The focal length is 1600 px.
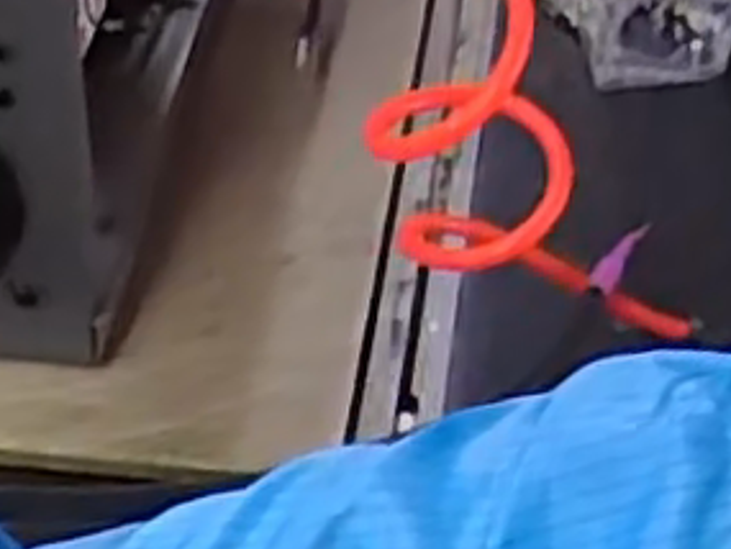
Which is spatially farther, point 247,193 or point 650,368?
point 247,193

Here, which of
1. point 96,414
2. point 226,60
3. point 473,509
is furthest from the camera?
point 226,60

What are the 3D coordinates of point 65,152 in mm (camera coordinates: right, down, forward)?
(-120, -49, 646)

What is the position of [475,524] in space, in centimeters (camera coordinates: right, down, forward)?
(2.6, 6.0, 38.6)

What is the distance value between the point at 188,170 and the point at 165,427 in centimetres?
17.1

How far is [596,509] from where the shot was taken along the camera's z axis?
1.231 feet

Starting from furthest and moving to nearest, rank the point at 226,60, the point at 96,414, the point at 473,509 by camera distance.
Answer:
the point at 226,60
the point at 96,414
the point at 473,509

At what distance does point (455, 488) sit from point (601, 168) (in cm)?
40.7

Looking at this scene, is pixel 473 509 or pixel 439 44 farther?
pixel 439 44

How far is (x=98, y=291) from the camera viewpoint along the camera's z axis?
696 millimetres

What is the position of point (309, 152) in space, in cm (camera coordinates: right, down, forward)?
(-2.8, -6.2, 80.9)

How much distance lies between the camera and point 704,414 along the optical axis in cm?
37.5

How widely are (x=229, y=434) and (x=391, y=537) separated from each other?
0.303 meters

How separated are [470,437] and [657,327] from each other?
28.7cm

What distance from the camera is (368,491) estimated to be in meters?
0.397

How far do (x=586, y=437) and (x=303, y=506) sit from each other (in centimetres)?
7.5

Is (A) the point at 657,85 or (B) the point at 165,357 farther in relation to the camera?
(A) the point at 657,85

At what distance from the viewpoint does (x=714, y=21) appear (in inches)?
33.95

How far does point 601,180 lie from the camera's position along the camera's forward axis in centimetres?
76.8

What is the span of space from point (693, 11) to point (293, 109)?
22.9 cm

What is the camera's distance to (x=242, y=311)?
739 mm

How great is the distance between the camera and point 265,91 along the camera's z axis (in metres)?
0.837

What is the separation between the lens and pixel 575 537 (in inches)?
14.80
